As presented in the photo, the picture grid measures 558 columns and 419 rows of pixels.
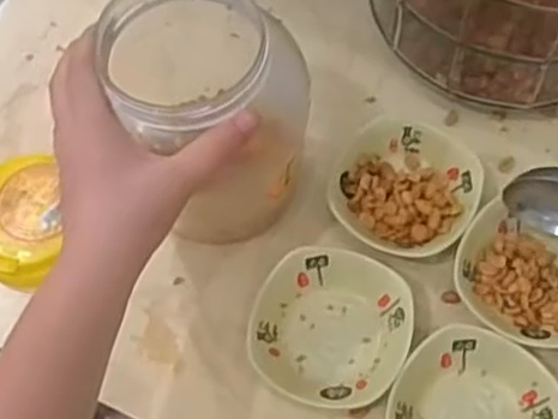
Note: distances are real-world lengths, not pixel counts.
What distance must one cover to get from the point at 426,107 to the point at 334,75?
3.15 inches

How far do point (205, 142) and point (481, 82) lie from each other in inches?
9.24

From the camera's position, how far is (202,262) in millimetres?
551

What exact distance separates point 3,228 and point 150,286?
0.105 metres

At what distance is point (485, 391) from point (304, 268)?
14.3 centimetres

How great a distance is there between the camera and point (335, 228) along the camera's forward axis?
55.7 cm

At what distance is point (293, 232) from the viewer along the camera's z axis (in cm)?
55.7

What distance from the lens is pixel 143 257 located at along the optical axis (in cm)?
40.7

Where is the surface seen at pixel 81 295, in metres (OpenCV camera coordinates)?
(-0.092, 0.041, 0.388)

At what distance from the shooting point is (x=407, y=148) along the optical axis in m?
0.562

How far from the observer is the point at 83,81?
429 millimetres

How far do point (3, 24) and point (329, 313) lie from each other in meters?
0.344

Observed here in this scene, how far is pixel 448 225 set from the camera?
20.79 inches

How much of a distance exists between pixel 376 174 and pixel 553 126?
0.492ft

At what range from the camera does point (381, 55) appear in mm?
609

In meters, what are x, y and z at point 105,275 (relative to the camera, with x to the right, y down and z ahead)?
(-0.083, 0.032, 0.395)

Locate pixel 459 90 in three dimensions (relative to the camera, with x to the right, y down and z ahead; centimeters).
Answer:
(13.2, -8.6, 55.3)

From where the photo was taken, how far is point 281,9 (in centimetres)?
64.4
